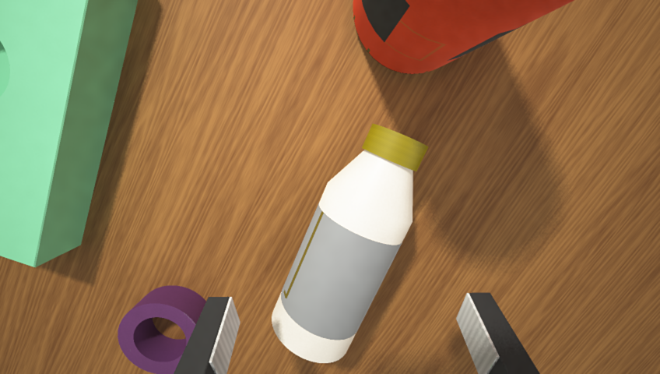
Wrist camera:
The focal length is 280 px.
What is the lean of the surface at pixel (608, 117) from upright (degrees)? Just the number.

90

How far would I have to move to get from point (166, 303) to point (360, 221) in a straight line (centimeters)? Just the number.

13.0

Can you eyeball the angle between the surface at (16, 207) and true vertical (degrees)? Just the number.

90

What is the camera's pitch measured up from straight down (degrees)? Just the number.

13

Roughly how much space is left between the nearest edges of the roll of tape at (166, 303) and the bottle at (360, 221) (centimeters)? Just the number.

4.9

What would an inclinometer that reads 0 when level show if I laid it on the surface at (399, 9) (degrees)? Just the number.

90

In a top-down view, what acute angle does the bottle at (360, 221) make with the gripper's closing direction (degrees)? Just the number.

67

